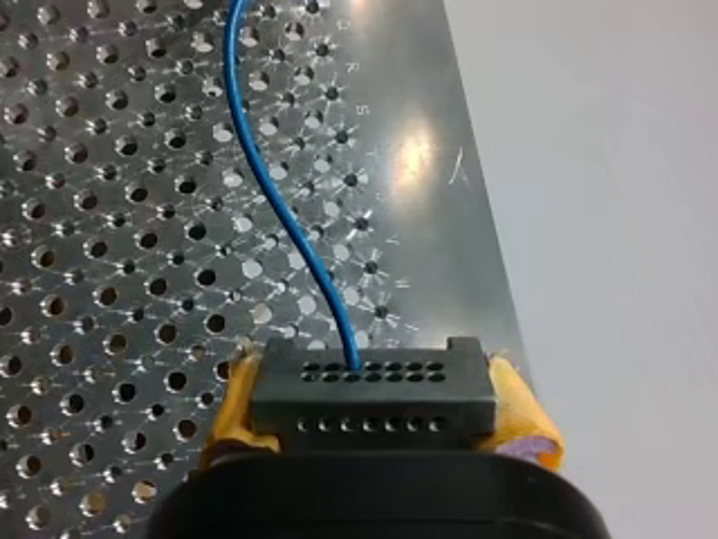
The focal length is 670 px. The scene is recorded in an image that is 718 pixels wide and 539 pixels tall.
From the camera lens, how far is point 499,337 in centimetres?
30.3

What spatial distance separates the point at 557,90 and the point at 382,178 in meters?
0.100

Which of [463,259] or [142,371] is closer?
[142,371]

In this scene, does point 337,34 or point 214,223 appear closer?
point 214,223

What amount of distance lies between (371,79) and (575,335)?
0.498ft

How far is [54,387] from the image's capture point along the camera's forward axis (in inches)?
10.56

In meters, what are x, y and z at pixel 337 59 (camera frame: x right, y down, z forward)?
(-0.010, -0.094, 0.307)

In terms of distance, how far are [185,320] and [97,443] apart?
0.193 feet

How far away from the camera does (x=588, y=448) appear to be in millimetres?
314

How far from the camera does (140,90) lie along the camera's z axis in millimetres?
289

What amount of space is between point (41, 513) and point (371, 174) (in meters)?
0.193

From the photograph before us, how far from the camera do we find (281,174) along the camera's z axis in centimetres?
29.9

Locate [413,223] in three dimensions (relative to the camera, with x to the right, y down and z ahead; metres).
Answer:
(0.025, -0.021, 0.303)

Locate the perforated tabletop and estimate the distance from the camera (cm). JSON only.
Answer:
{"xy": [28, 259], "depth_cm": 27.3}

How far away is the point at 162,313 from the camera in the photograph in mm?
279

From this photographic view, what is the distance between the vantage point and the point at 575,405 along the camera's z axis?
314 mm

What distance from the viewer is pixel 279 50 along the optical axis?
30.2 cm

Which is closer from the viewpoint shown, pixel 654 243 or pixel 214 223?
pixel 214 223
